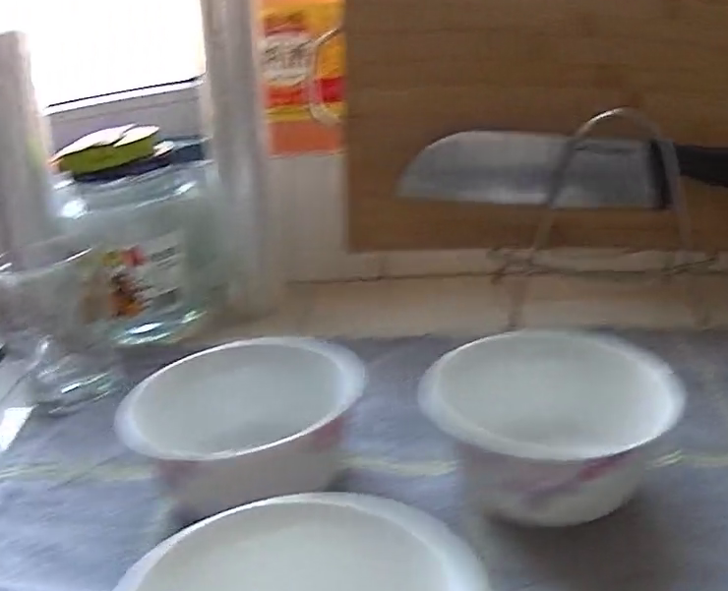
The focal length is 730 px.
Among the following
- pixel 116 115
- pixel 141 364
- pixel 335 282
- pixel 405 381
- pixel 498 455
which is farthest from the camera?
pixel 116 115

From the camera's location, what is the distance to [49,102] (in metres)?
0.71

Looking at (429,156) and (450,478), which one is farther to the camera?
(429,156)

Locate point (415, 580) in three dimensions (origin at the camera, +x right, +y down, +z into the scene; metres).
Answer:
(0.016, 0.089, 0.217)

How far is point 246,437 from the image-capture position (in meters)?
0.36

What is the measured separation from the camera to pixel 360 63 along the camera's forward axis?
495 mm

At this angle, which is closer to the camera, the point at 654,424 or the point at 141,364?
the point at 654,424

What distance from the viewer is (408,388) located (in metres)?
0.41

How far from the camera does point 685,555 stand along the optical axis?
10.54 inches

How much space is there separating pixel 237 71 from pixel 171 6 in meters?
0.26

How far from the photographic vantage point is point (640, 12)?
485mm

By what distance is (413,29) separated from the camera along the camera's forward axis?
49.3cm

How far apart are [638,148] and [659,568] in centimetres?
30.2

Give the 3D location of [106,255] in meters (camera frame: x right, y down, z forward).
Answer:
(-0.173, -0.032, 0.477)

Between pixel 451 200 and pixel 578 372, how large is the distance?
0.18 metres

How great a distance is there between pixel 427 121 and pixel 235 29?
145mm

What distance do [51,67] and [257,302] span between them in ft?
1.27

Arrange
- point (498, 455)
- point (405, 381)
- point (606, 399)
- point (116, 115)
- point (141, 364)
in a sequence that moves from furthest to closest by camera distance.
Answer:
point (116, 115) > point (141, 364) > point (405, 381) > point (606, 399) > point (498, 455)

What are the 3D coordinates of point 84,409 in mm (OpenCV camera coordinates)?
(-172, 65, 424)

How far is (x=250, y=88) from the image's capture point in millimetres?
494

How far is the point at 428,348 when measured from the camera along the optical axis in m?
0.46

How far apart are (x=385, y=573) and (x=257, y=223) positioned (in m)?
0.34
